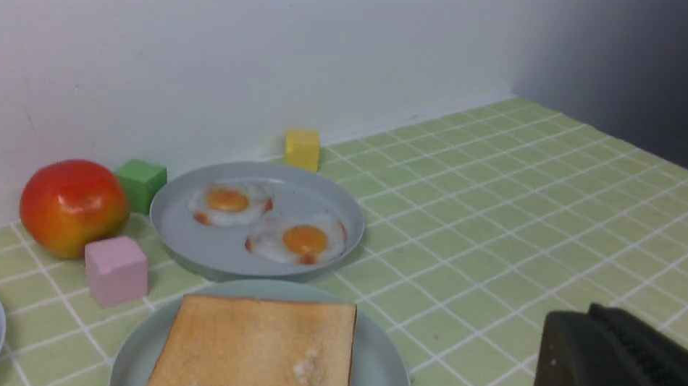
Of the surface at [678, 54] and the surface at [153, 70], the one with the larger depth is the surface at [678, 54].
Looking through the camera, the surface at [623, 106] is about 127cm away.
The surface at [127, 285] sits 48cm from the camera.
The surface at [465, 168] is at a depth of 76cm.
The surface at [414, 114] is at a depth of 86cm.
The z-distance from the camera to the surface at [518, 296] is 55cm.
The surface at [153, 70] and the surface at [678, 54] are 114cm apart.
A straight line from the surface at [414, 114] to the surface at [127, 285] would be 49cm long.
